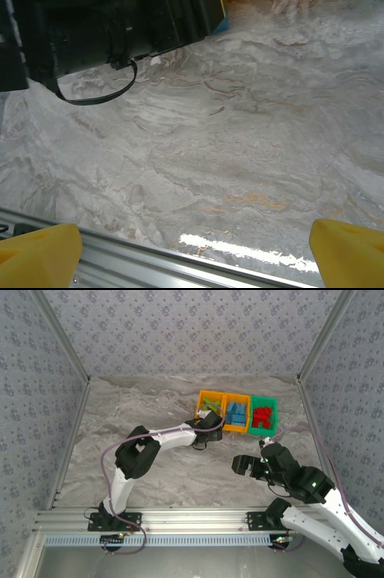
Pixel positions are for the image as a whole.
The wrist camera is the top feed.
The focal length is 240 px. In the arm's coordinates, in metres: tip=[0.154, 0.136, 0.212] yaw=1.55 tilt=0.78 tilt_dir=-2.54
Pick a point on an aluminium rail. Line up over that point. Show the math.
Aluminium rail: pixel (120, 264)
Where the gripper would land: (284, 199)
Gap right in the picture ~ -0.260 m
Gap up in the picture ~ -0.106 m
Picture right, in the arm's axes = (cos(yaw), sin(yaw)) = (cos(1.55), sin(1.55)) = (0.021, 1.000)
Picture up, in the arm's axes = (-sin(yaw), cos(yaw)) = (-1.000, 0.021)
Move = gap right * picture right + gap up * picture up = -0.260 * (0.021, 1.000) + (-0.106) * (-1.000, 0.021) = (0.101, -0.262) m
Target = tip + move = (0.154, 0.136) + (0.101, -0.262) = (0.255, -0.126) m
Length of the move = sqrt(0.101**2 + (-0.262)**2) = 0.281 m
Lined up already (within 0.02 m)? 0.281 >= 0.02, so no
